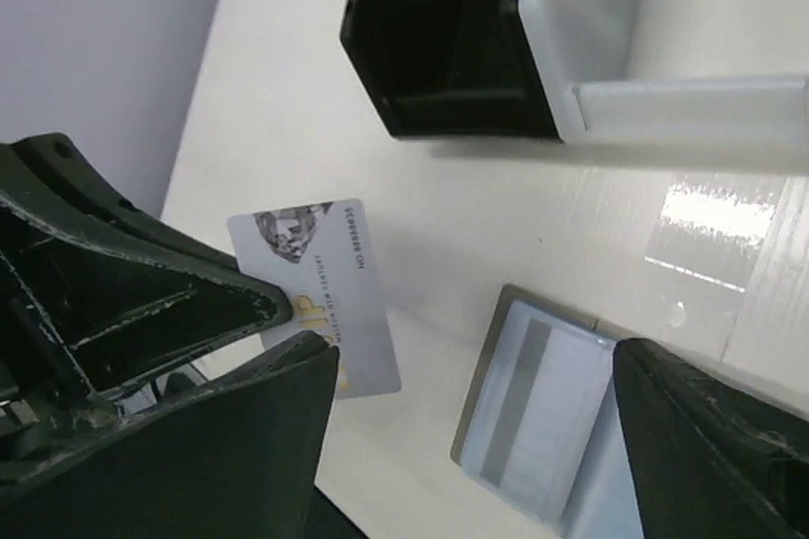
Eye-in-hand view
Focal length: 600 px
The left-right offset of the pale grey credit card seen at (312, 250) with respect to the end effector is 0.065 metres left.
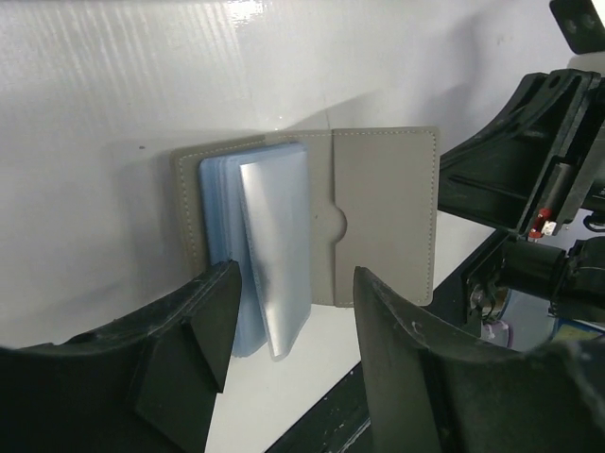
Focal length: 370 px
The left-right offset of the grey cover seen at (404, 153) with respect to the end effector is 0.054 metres right.
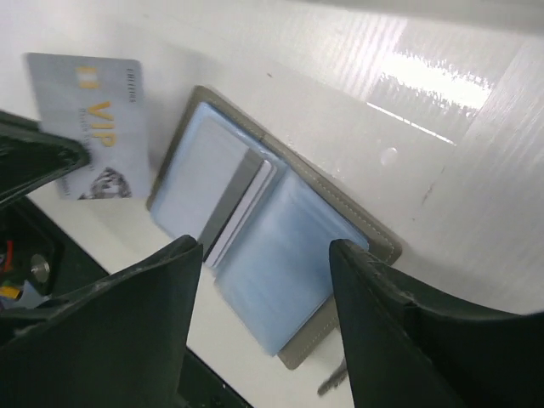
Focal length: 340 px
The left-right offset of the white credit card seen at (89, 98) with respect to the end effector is 0.095 metres left.
